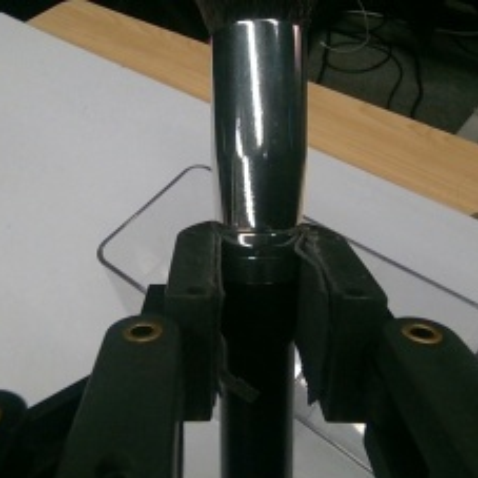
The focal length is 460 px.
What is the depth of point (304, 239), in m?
0.103
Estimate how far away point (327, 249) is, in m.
0.095
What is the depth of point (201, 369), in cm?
8.0
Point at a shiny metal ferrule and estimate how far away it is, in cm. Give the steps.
Position in the image: (260, 108)
Edge pixels: (213, 132), (306, 132)
Size in pixels = 306 - 213 = 93 px
Physical size ≈ 2.0 cm
Distance from the camera = focal length * physical size / size in pixels = 460 * 2.0 / 93 = 9.9 cm
